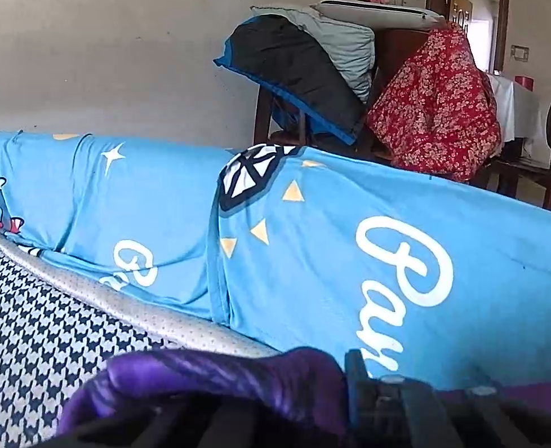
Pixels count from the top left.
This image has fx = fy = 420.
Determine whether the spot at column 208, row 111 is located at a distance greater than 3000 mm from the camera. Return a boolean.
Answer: false
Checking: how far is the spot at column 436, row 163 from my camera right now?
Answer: about 107.4 cm
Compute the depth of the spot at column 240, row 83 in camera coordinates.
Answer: about 173.0 cm
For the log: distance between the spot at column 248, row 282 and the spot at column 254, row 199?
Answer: about 7.4 cm
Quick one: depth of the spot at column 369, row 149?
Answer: about 134.4 cm
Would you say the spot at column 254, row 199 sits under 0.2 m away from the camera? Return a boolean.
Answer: false
